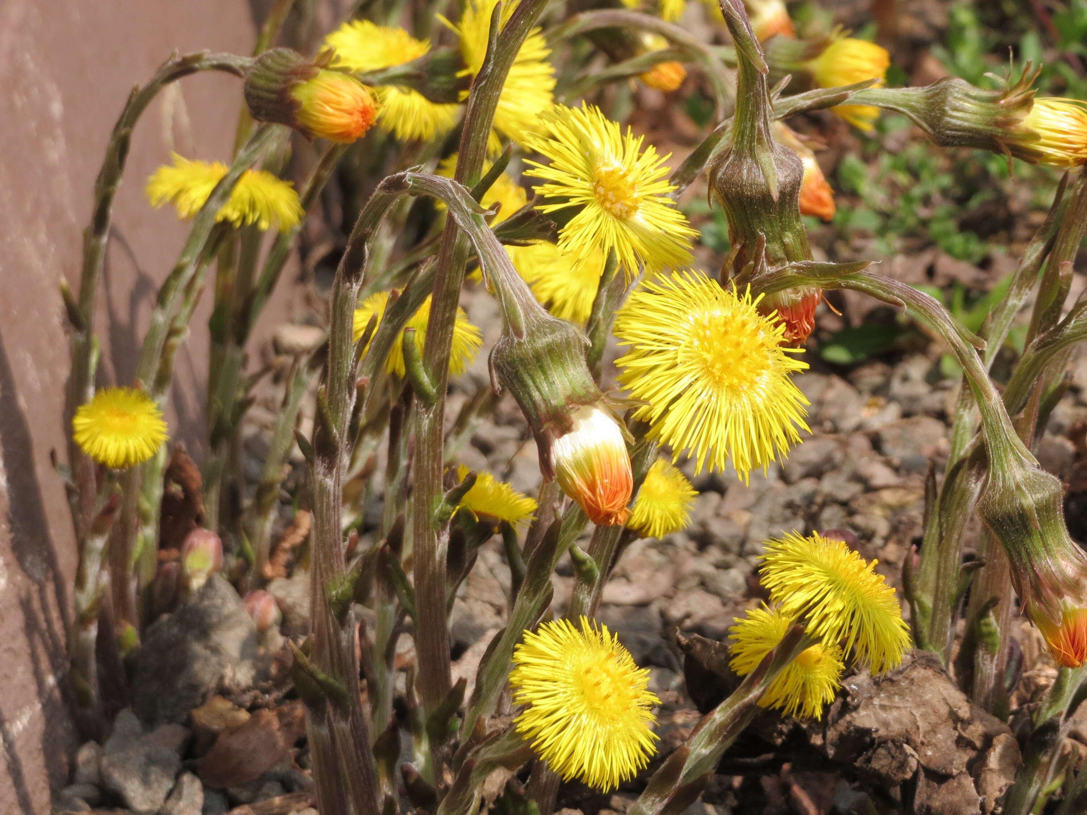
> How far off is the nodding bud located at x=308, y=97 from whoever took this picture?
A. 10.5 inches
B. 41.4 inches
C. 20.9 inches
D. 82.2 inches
A
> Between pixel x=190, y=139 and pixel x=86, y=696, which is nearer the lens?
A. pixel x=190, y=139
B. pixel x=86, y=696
B
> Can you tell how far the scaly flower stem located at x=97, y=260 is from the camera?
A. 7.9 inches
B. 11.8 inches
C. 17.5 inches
B
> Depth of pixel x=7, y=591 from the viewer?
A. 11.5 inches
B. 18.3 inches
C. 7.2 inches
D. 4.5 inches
A
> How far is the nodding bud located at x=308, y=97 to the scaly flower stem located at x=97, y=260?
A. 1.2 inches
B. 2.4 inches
B
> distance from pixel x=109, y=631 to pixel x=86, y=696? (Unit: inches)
0.6 inches
